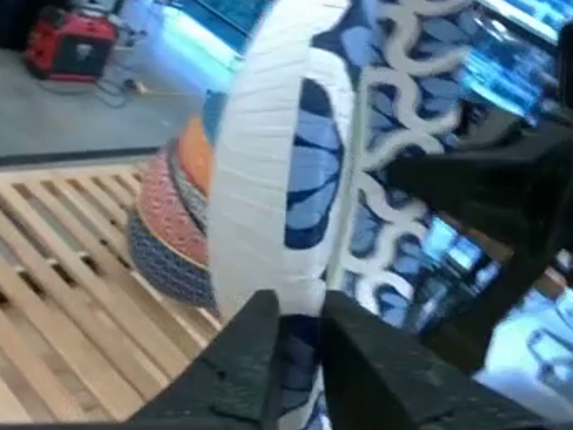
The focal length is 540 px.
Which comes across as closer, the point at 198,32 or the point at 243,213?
the point at 243,213

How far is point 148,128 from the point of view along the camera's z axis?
3.45 m

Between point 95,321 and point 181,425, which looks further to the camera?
point 95,321

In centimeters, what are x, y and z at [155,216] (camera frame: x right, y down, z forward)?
(-9.0, 0.1, 36.2)

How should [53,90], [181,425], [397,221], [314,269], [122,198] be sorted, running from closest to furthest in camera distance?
1. [181,425]
2. [314,269]
3. [397,221]
4. [122,198]
5. [53,90]

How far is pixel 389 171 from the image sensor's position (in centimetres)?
23.1

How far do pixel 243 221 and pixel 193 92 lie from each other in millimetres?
4648

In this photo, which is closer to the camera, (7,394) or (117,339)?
(7,394)

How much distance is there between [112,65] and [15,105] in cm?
131.5

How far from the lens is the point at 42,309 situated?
1.077ft

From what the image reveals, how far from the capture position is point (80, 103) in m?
3.19

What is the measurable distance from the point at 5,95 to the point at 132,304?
287.1cm

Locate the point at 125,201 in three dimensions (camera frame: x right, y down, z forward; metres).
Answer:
(-0.151, -0.012, 0.493)

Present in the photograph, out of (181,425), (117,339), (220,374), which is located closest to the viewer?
(181,425)

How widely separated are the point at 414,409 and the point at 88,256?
14.86 inches

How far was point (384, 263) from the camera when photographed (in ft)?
0.75

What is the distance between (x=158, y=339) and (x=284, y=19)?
0.987ft

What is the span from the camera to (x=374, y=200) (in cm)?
23.1

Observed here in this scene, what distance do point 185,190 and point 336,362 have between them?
0.878 ft

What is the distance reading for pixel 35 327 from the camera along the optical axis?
31.5 centimetres

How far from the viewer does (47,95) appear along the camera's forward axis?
10.050 feet

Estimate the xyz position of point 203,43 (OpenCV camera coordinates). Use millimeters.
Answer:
(-812, -1653, 5180)

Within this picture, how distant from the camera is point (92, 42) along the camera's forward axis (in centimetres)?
331.8
